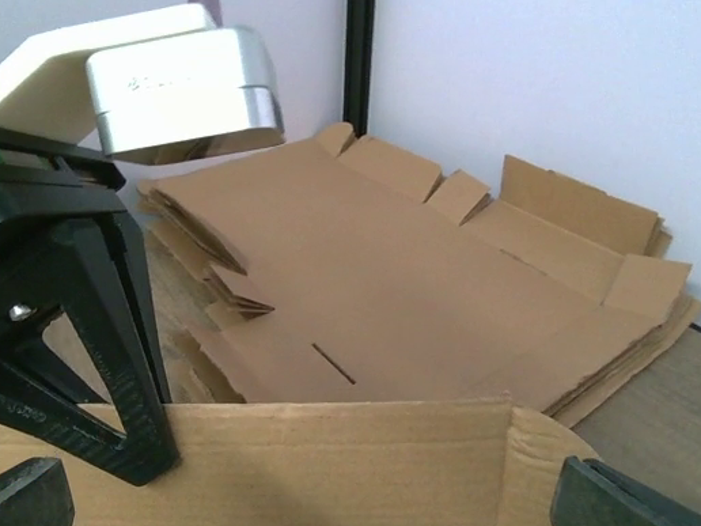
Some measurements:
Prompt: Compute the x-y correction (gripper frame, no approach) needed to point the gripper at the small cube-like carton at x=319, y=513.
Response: right: 3 mm, down: 61 mm

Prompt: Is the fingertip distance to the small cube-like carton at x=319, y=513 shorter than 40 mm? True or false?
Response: false

